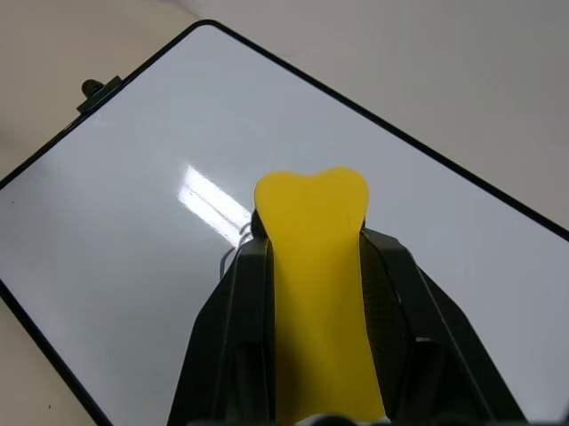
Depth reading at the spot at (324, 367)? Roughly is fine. 9 cm.
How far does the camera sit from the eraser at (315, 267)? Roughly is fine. 9 cm.
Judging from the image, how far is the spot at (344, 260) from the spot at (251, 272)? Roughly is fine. 3 cm.
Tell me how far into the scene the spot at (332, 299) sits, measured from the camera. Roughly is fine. 9 cm.
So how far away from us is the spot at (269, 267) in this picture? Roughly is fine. 9 cm.
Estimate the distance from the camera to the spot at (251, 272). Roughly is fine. 8 cm.
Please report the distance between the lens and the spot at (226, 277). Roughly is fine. 8 cm.
